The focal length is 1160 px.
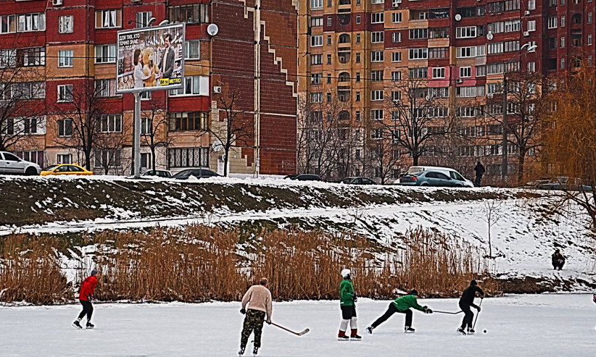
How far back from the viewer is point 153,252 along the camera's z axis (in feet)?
142

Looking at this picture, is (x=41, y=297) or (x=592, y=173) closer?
(x=41, y=297)

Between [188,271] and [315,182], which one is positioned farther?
[315,182]

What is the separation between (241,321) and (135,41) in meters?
40.8

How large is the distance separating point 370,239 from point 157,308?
22.6 meters

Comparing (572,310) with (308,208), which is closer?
(572,310)

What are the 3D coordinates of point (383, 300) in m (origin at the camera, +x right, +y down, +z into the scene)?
(3.28, 4.72, 44.54)

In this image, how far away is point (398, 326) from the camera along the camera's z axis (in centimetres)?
3447

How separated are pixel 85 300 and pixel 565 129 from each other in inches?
1268

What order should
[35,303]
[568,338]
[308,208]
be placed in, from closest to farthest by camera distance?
1. [568,338]
2. [35,303]
3. [308,208]

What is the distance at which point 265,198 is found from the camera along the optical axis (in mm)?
68940

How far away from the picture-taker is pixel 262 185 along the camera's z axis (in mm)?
71627

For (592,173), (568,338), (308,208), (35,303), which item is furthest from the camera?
(308,208)

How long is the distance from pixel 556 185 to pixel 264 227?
1490 centimetres

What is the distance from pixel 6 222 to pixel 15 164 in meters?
23.5

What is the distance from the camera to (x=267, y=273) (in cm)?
4382

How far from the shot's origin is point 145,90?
7087cm

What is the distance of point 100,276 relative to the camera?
42.5m

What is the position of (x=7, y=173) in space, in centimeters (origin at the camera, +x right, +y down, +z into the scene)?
(-1924, -34, 7657)

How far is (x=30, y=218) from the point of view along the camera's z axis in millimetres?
56479

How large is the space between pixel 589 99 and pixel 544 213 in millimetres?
6986

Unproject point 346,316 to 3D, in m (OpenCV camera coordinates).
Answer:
(1.26, 3.63, 30.29)

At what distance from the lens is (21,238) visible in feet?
150
